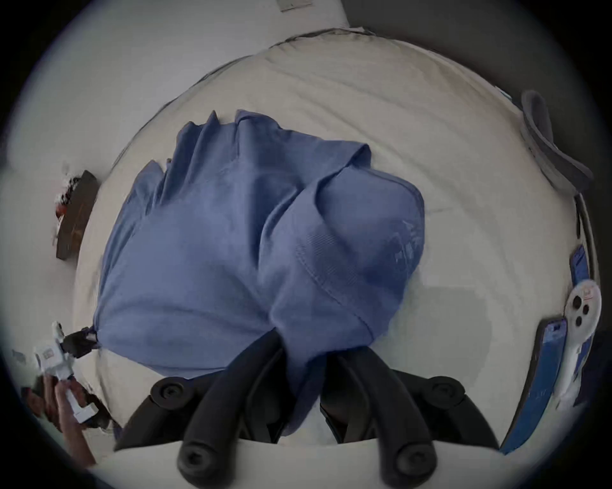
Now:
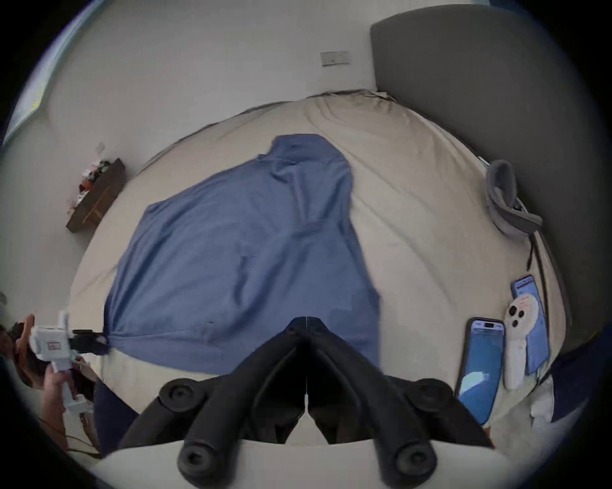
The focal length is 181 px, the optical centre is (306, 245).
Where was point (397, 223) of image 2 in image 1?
[437, 165]
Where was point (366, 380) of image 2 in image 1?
on the gripper
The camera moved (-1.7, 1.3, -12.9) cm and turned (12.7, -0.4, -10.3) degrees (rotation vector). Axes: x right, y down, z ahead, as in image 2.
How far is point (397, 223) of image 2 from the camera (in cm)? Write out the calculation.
Match in image 1: (437, 165)
Lens distortion: too large to triangulate
Estimated depth ≈ 26.7 cm
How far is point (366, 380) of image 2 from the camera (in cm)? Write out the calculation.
Match in image 1: it moves with the camera, so can't triangulate
Estimated depth ≈ 5.2 cm
